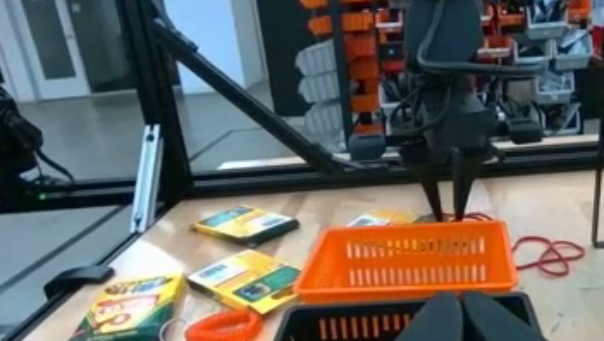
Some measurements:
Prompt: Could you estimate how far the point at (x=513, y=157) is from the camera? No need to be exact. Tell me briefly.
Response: Somewhere near 0.75 m.

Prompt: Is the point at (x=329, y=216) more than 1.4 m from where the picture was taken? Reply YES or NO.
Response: NO.

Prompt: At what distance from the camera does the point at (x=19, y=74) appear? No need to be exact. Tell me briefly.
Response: The point at (x=19, y=74) sits about 4.47 m away.

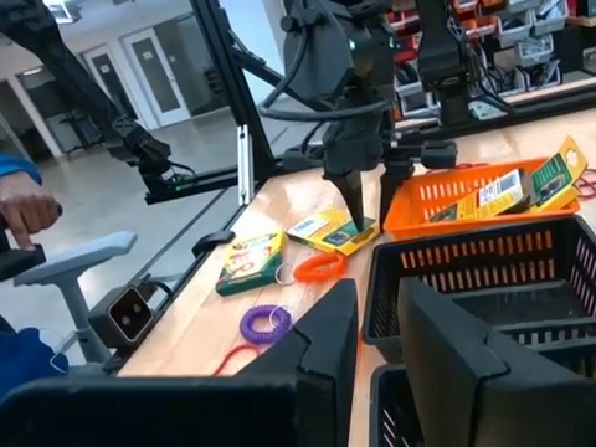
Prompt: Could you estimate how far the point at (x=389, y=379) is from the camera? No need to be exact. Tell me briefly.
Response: Somewhere near 0.21 m.

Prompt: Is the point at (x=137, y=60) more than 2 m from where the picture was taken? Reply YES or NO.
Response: YES.

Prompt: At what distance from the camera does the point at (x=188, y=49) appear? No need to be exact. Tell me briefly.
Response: The point at (x=188, y=49) sits about 4.02 m away.

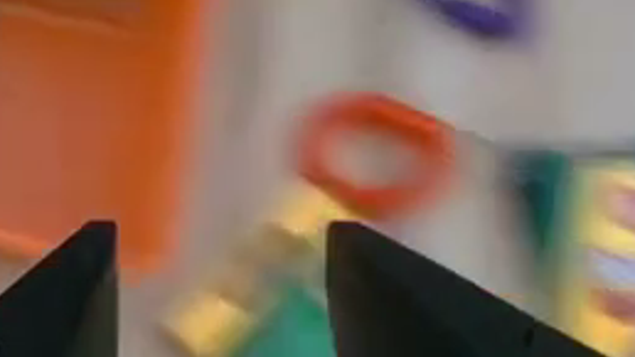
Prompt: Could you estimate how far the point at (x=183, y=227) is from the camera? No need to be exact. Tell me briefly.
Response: Somewhere near 0.26 m.

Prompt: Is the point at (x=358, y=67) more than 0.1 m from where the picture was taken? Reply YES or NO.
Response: YES.

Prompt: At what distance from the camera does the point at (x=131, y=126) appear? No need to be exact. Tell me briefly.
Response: The point at (x=131, y=126) sits about 0.26 m away.

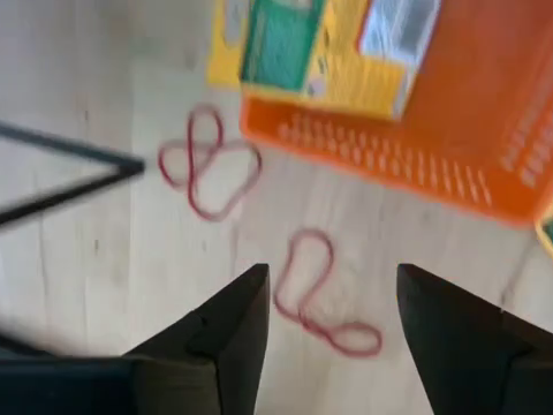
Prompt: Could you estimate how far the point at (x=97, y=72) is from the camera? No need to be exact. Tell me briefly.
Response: Somewhere near 0.27 m.

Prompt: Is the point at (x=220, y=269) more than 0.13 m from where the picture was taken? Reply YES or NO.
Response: YES.

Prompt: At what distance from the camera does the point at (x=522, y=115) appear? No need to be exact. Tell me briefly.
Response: The point at (x=522, y=115) sits about 0.20 m away.

